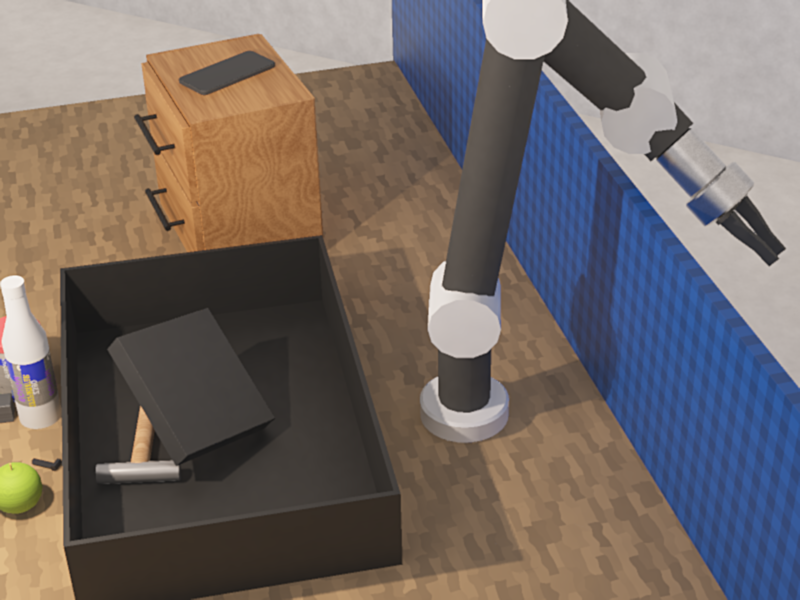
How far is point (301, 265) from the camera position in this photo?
2.19m

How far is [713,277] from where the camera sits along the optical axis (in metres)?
3.62

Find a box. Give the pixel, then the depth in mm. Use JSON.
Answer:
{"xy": [190, 385], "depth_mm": 1904}

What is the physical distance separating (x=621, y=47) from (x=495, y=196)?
258.3cm

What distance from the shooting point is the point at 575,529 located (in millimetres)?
1804

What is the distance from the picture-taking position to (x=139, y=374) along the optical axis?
186.7 cm

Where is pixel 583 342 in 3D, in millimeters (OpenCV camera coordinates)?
(270, 63, 2066)

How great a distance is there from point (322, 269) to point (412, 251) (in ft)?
0.76

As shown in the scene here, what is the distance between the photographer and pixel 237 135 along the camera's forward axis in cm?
216.7

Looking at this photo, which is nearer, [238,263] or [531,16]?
[531,16]

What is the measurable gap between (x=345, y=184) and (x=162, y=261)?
0.51 m

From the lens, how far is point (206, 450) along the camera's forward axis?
1883 mm

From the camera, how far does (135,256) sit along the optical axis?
235.7cm

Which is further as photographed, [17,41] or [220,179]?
[17,41]

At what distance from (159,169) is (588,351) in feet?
2.73

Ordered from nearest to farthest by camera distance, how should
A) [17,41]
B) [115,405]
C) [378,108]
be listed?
[115,405] → [378,108] → [17,41]

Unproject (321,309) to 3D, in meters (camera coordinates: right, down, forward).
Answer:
(-0.124, 0.015, 2.214)

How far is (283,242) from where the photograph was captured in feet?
7.08

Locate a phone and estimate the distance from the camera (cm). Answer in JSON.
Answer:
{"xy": [226, 72], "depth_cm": 225.2}
